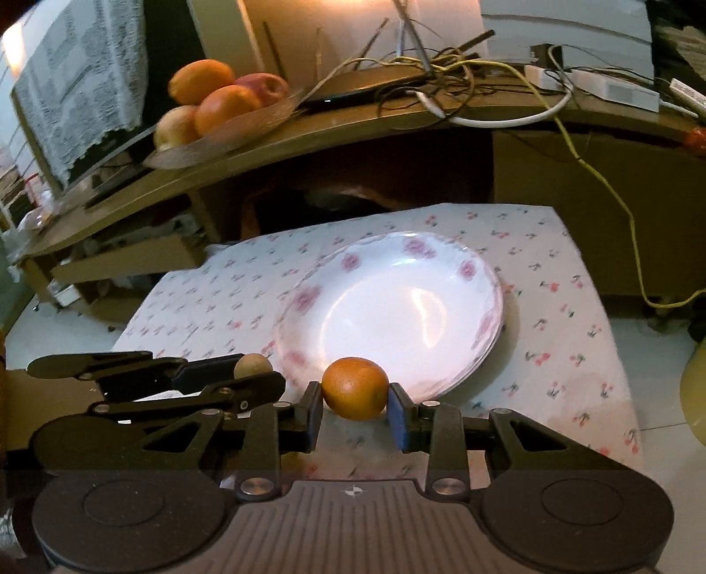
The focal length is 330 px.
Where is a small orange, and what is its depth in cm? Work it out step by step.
Location: (354, 385)
Endpoints: (350, 419), (358, 357)
Apparent span = sqrt((358 - 350)^2 + (419 - 357)^2) = 63 px
Real span: about 2.7 cm
Depth = focal length * real span / apparent span = 330 * 2.7 / 63 = 14.1 cm
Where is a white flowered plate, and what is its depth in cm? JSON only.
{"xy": [415, 303], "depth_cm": 27.2}
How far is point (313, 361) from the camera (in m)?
0.255
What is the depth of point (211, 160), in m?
0.353
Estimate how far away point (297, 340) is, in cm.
26.5
